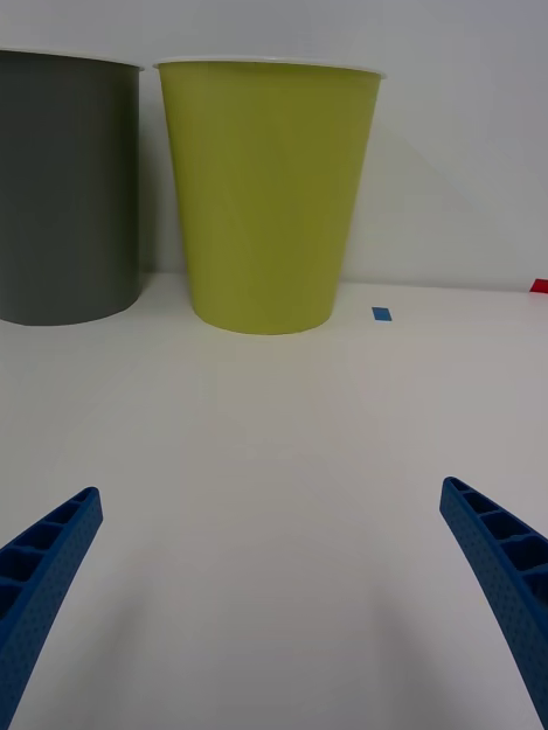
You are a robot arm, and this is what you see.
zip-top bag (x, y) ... No zip-top bag visible.
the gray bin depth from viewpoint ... 15.5 inches.
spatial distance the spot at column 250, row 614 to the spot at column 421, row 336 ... 13.5 inches.
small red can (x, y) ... Not visible.
